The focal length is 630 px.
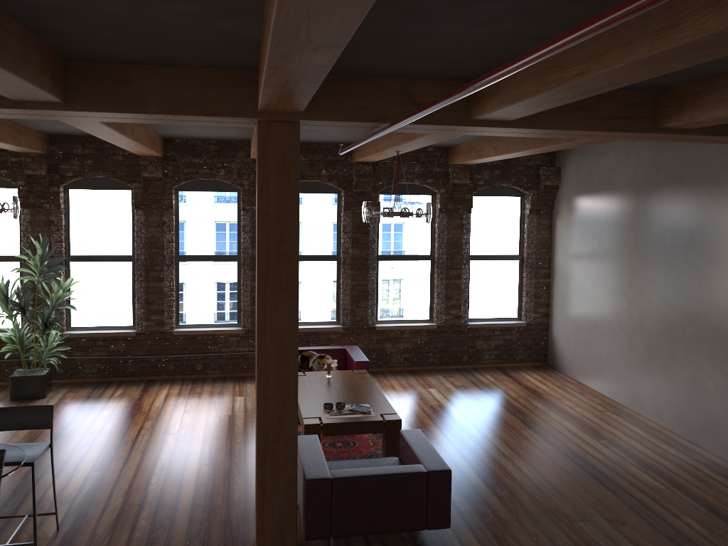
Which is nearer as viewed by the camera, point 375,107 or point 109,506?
point 375,107

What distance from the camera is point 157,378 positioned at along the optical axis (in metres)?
8.91

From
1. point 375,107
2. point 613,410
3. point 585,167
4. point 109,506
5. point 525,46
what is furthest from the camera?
point 585,167

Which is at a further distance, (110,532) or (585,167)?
(585,167)

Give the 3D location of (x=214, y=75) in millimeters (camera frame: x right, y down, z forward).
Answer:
(-973, -1093, 4094)

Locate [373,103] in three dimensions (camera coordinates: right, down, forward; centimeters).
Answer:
(7, -96, 430)

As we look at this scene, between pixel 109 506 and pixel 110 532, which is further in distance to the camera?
pixel 109 506

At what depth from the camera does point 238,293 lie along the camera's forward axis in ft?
30.3

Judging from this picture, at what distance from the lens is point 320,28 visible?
2.14 metres

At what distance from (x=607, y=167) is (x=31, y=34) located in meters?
7.15

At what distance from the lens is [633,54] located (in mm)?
2556

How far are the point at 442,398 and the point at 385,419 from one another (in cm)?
259

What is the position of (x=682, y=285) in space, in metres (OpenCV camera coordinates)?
(3.52, 0.46, 6.96)

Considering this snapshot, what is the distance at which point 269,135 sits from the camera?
4.31m

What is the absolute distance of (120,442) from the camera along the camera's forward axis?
6578 mm

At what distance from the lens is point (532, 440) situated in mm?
6801

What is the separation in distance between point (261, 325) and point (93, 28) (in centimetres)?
215

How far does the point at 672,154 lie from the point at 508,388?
372 cm

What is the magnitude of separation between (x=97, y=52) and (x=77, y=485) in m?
3.89

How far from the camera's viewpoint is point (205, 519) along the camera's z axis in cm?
502

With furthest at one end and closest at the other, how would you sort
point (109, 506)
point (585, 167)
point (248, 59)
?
1. point (585, 167)
2. point (109, 506)
3. point (248, 59)

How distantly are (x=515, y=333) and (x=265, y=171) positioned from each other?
6.66m

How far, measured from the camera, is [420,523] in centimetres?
458
